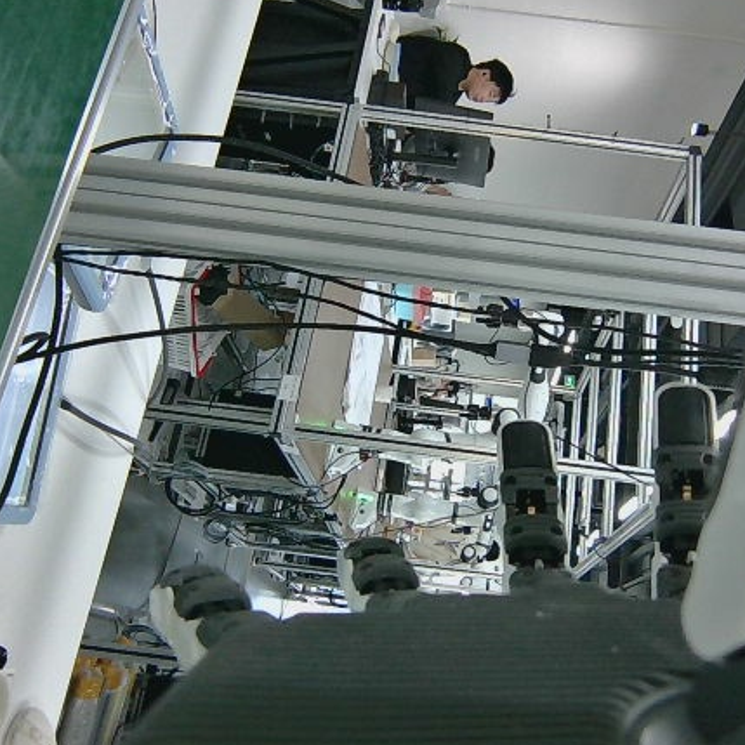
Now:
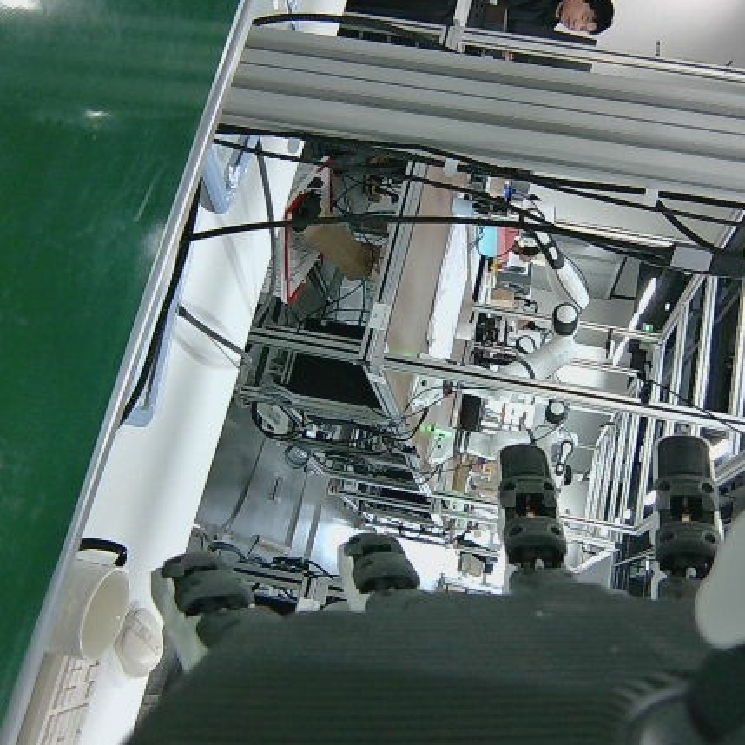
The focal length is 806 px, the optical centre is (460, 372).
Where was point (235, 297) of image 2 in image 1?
[125, 385]
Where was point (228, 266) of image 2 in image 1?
[117, 354]
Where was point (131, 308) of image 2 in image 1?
out of view
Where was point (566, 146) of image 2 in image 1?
[392, 258]
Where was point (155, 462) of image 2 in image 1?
[41, 557]
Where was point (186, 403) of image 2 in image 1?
[74, 495]
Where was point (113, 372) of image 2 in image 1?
out of view
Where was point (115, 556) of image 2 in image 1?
out of view
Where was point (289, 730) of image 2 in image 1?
on the gripper
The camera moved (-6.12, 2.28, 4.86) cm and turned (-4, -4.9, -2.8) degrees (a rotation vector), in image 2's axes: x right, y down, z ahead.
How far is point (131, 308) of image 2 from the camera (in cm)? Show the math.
Same point in image 1: out of view, so can't triangulate
Depth by eye: about 31.8 cm
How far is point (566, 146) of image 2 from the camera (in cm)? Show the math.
Same point in image 1: (392, 258)
Lens distortion: small
Without the rotation = (392, 258) rotated by (4, 4.9, 2.8) degrees = (468, 199)
Shift in x = 468 - 566 = -98 px
Pixels from centre = 468 - 460 = 8 px
Depth = (focal length * move right - pixels from centre * move ahead) / shift = (806 * (-6.12) - 8 * 4.86) / (-98) = (-4932.72 - 38.88) / (-98) = -4971.6 / (-98) = 50.7 cm
